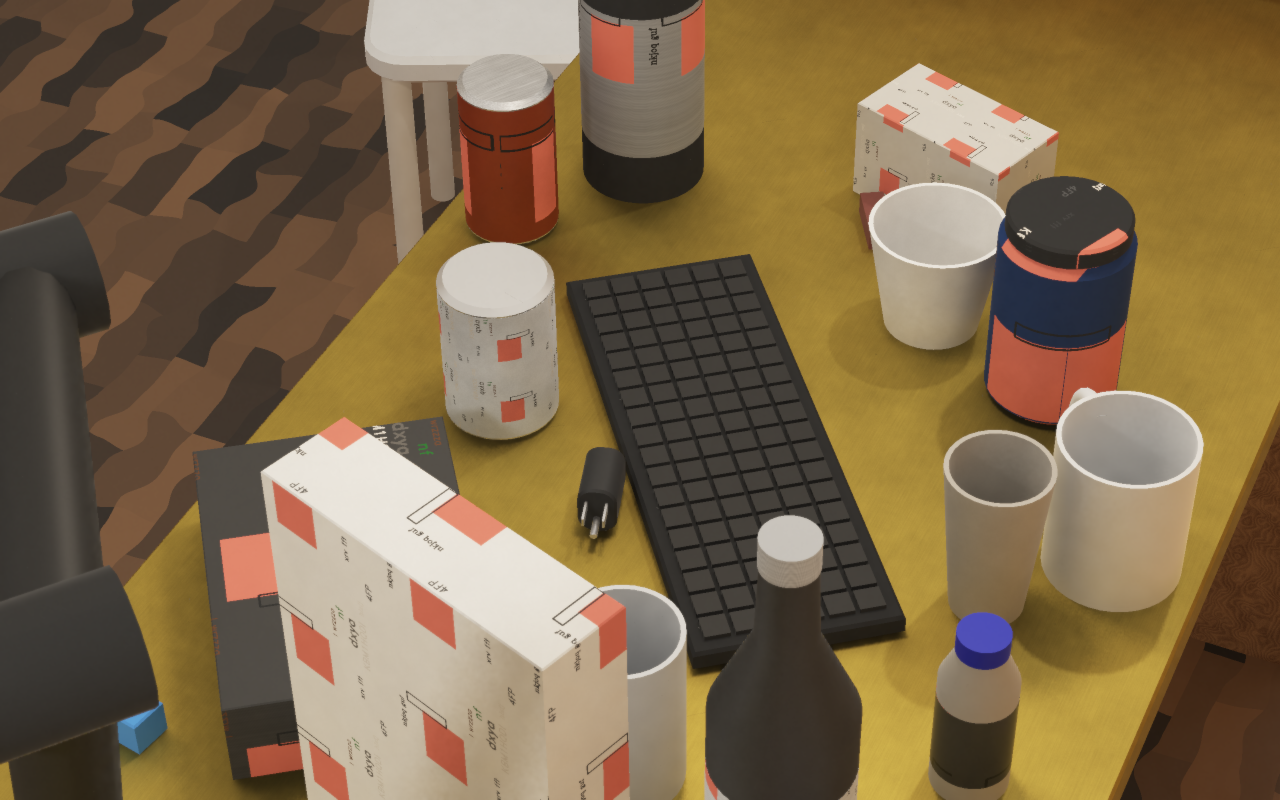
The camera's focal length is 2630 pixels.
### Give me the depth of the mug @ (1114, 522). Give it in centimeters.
~153 centimeters

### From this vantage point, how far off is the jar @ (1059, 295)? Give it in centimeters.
~163 centimeters

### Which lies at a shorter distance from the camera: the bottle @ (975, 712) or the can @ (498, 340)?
the bottle

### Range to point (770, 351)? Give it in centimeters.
~173 centimeters

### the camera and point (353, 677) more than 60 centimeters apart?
yes

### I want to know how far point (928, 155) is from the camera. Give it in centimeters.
~182 centimeters

